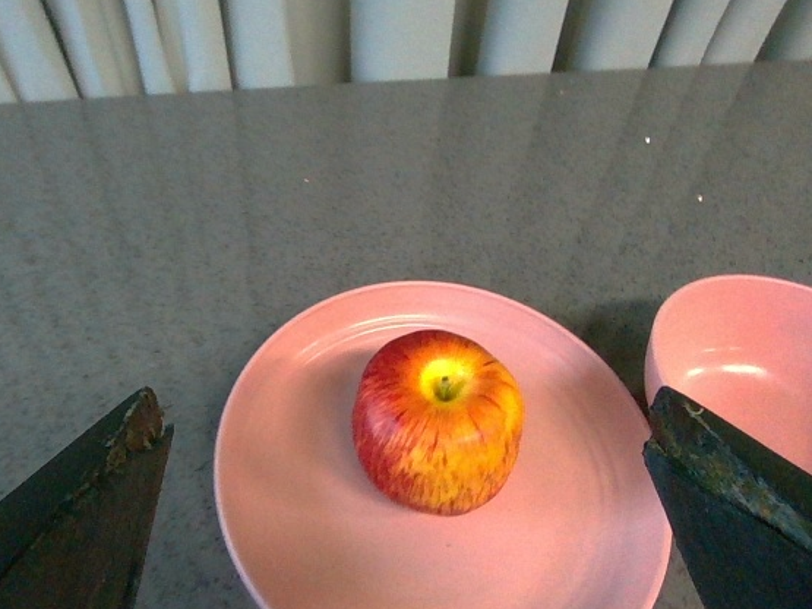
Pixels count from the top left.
Quick one: fingertip distance to the apple?
Options: 265 mm | 126 mm
Answer: 126 mm
How should I move — left/right, up/down — so the gripper aims at the plate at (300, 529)?
Options: left by 27 mm; down by 150 mm | left by 27 mm; up by 150 mm | right by 27 mm; up by 150 mm | right by 27 mm; down by 150 mm
Answer: left by 27 mm; down by 150 mm
Distance from the jaw tips to the plate along the approach axis?
Options: 178 mm | 84 mm
Answer: 84 mm
